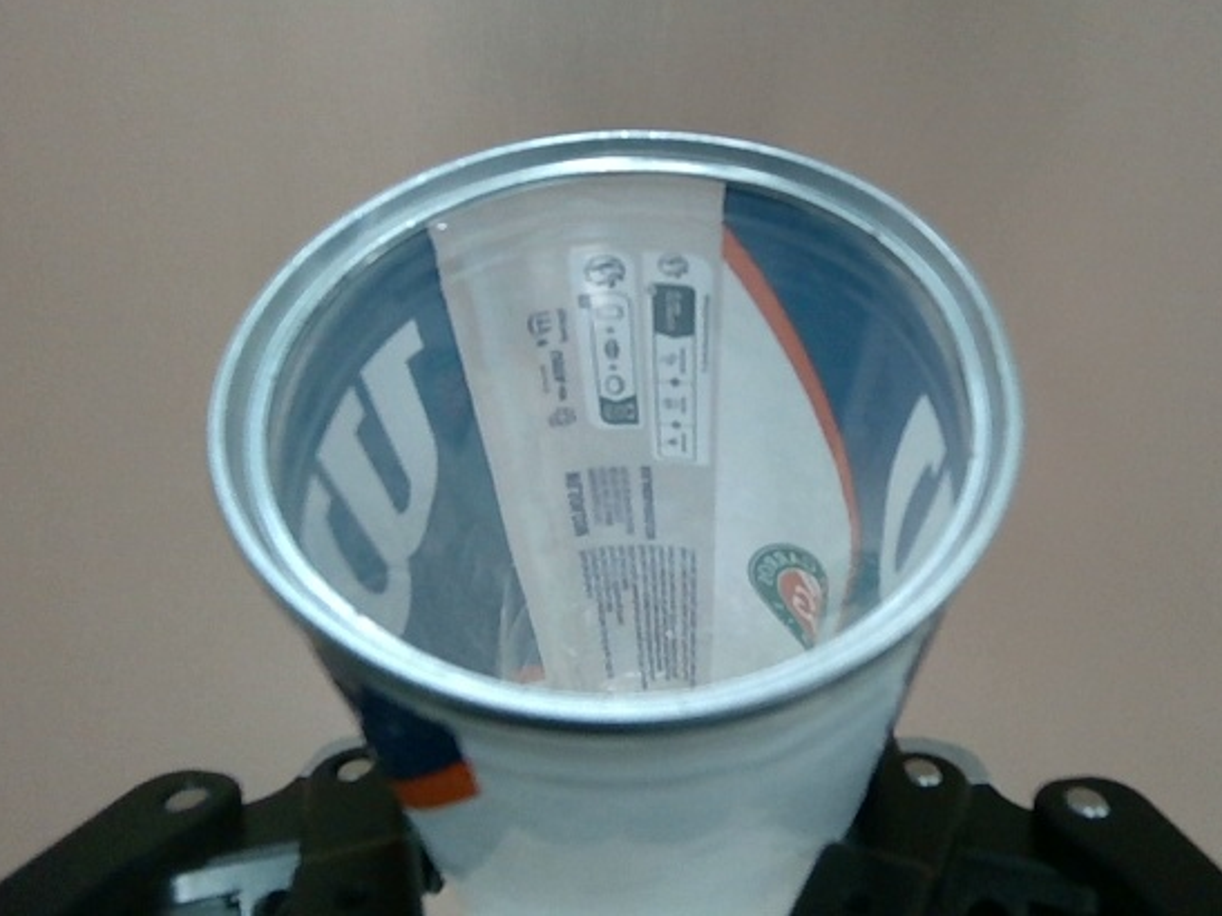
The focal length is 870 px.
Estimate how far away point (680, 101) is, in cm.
29.2
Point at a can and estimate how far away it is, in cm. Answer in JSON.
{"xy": [613, 441], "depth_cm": 16.1}
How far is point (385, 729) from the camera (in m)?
0.089
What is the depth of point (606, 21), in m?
0.284
